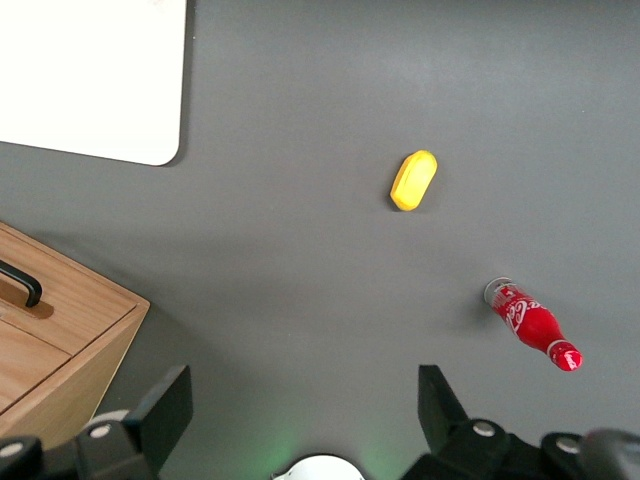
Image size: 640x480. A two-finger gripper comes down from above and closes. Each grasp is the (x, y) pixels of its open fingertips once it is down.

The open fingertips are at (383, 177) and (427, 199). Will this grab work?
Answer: Yes

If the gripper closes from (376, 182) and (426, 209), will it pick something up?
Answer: Yes

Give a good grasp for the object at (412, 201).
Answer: [[391, 169], [429, 188]]

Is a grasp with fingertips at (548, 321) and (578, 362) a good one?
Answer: Yes

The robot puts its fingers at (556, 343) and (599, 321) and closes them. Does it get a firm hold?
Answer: No

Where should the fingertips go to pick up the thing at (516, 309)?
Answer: [[525, 359], [582, 327]]

